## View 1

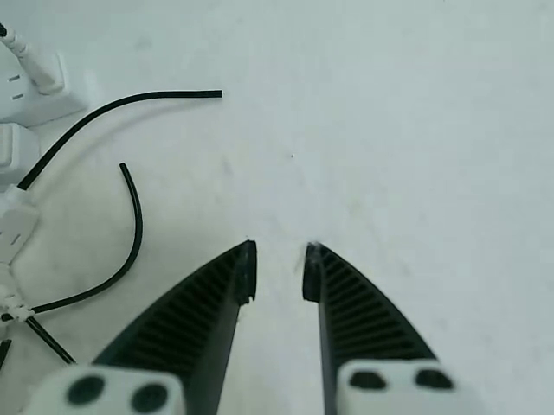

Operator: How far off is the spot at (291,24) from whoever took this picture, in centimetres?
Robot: around 23.9 cm
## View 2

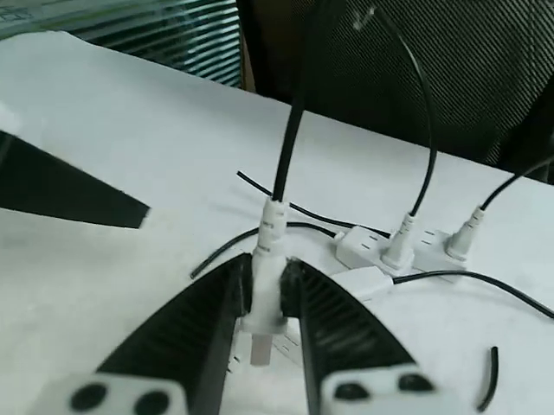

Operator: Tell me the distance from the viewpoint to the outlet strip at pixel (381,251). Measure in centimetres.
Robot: around 27.2 cm
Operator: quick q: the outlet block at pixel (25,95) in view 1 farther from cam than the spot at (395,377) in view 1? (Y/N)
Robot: Y
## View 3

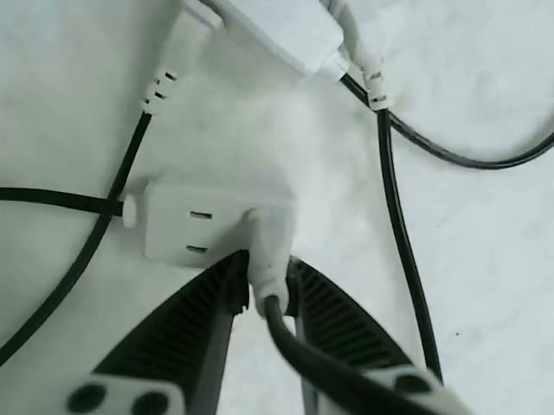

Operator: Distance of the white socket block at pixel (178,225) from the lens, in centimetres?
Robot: around 12.8 cm
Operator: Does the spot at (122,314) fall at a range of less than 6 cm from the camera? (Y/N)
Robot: N
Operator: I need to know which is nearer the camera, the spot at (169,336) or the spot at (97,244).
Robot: the spot at (169,336)
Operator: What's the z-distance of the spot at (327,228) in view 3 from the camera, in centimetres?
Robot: around 13.1 cm
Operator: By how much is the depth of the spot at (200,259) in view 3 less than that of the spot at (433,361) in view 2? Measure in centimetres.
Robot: 10.3 cm
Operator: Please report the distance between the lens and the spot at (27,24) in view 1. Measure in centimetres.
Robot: around 25.4 cm
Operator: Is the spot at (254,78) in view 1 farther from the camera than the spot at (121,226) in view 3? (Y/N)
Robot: Y
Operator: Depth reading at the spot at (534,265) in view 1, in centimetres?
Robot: around 20.3 cm
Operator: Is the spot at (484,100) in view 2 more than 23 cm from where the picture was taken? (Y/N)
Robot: Y
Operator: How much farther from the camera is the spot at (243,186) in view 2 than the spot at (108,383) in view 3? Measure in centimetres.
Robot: 27.5 cm
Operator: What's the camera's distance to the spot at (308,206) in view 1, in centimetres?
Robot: around 21.7 cm
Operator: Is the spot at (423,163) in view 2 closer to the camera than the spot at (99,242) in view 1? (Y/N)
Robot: N
